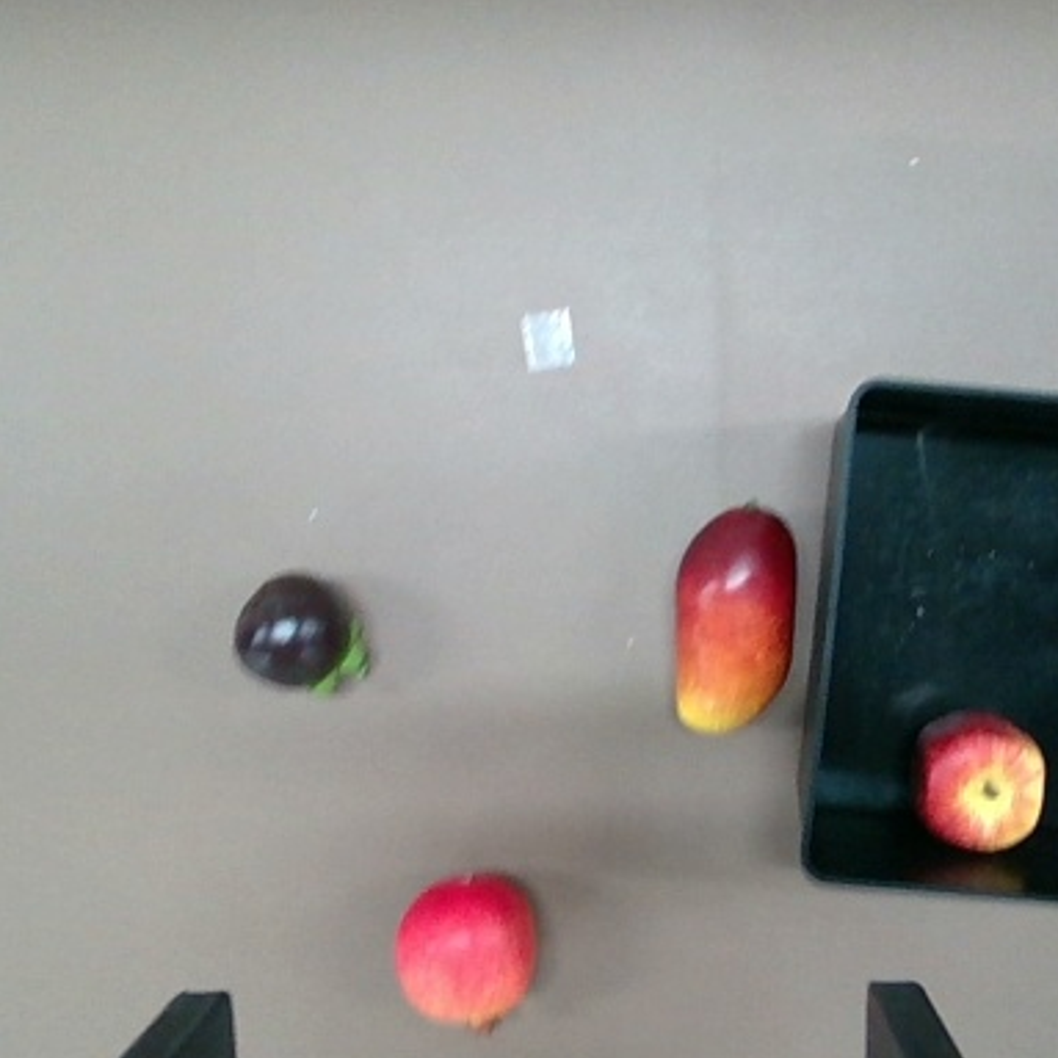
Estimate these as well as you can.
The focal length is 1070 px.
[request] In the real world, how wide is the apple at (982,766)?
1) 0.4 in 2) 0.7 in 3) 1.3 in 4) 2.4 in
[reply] 4
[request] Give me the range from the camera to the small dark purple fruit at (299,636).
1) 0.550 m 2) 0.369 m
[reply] 1
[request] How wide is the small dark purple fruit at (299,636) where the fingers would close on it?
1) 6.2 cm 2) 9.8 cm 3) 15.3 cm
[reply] 1
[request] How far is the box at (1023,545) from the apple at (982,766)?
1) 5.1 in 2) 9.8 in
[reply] 1
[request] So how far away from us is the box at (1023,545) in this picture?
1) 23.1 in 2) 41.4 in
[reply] 1
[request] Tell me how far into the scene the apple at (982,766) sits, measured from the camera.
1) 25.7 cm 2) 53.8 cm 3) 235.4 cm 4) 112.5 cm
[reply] 2
